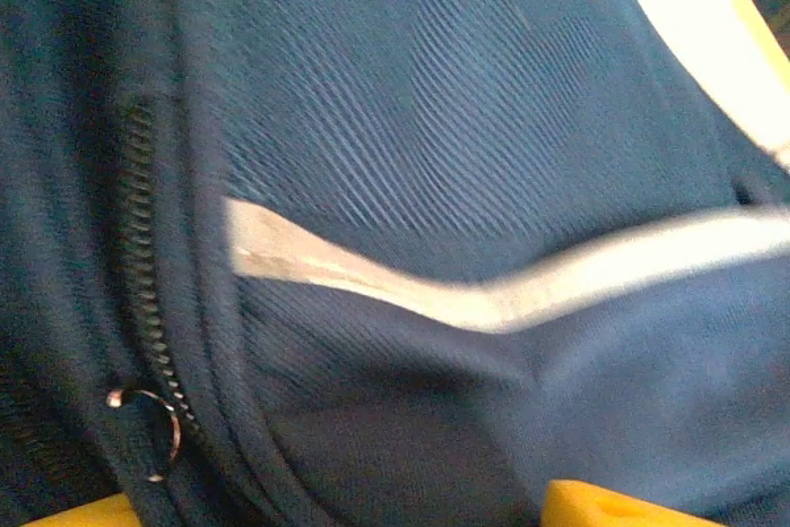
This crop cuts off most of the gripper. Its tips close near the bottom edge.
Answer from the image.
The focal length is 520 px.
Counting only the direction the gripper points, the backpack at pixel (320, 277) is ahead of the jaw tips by 0.005 m.
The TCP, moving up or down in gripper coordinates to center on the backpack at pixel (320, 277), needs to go 0.043 m up.
